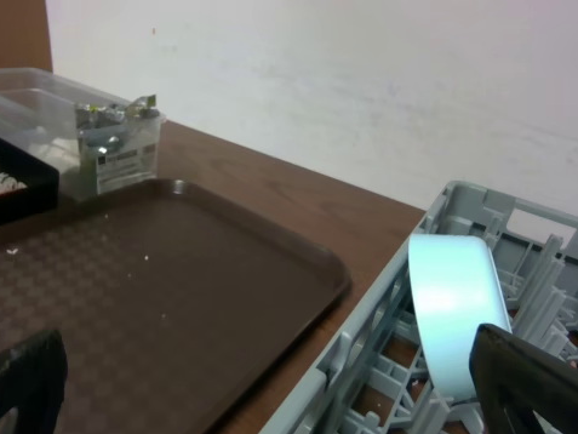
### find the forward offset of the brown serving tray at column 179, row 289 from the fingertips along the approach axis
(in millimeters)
234 millimetres

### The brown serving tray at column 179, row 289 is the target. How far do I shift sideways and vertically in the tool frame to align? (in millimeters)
Left by 87 millimetres, then down by 144 millimetres

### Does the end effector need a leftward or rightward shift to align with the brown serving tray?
Left

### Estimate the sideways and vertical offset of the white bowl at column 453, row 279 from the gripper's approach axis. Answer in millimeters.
Right by 109 millimetres, then down by 62 millimetres

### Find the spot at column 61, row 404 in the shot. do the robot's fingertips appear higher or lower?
Higher

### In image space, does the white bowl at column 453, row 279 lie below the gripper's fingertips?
No

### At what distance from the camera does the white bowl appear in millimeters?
236 millimetres

